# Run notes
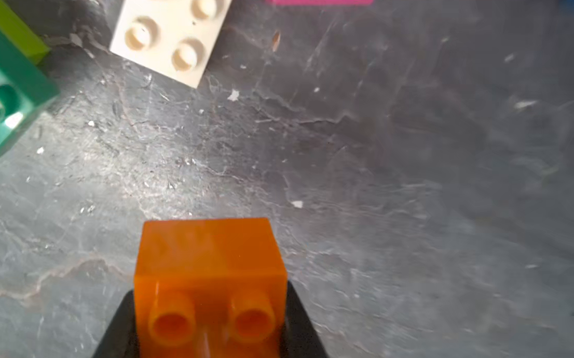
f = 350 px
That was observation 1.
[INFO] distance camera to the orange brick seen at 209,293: 7.6 cm.
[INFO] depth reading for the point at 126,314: 7.5 cm.
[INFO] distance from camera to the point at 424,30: 14.0 cm.
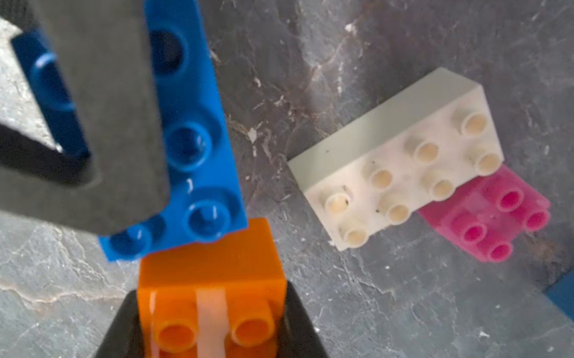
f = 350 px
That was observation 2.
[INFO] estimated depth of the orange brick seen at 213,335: 9.0 cm.
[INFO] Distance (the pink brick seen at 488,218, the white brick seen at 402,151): 5.0 cm.
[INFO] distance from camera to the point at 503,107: 15.8 cm.
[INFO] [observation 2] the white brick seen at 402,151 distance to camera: 13.1 cm.
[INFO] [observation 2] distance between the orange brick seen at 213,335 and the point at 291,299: 2.1 cm.
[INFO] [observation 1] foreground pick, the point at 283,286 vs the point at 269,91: The point at 283,286.
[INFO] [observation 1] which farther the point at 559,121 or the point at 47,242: The point at 559,121.
